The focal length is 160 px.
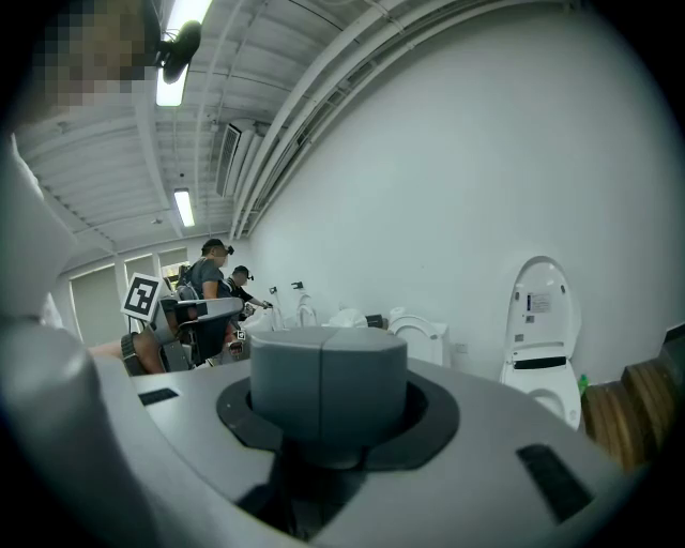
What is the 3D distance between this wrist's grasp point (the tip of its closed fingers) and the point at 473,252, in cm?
105.4

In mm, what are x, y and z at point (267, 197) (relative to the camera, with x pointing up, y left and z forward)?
(1214, 1222, 2373)

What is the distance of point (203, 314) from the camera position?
0.199 m

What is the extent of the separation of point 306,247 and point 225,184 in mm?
1468

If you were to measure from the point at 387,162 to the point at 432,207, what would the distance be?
0.486m

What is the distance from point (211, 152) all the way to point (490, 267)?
2837mm

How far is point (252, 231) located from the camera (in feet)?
11.024

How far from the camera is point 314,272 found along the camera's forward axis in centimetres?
193.1

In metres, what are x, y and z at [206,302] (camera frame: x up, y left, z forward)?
(-0.048, 0.212, 0.207)

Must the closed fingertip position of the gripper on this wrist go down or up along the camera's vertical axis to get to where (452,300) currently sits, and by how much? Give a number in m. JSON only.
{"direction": "down", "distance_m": 0.134}

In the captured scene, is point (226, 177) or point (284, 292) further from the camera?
point (284, 292)

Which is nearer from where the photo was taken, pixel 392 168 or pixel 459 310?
pixel 459 310

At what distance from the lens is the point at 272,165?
1.606 meters

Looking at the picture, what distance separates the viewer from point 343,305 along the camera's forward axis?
1556 millimetres

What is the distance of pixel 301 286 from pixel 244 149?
72.19 inches

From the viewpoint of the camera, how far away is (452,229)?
2.823 ft

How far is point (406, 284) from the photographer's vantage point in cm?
114.9

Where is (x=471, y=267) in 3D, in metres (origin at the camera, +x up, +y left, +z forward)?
(0.028, -0.774, 0.817)

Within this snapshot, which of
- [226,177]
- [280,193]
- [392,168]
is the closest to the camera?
[392,168]

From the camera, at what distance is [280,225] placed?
232.1 cm

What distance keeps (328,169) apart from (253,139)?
85.5 centimetres

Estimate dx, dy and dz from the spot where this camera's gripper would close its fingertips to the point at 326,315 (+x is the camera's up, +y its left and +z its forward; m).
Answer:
(-0.477, 0.174, 1.816)

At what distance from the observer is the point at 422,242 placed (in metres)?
1.011

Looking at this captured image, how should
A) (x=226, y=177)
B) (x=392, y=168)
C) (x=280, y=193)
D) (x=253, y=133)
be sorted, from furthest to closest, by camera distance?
(x=280, y=193) → (x=226, y=177) → (x=253, y=133) → (x=392, y=168)

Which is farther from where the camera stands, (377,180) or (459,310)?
(377,180)

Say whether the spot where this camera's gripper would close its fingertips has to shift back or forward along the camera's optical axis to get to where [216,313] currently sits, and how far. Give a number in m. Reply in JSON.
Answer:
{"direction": "forward", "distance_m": 0.108}

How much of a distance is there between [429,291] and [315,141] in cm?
189.9
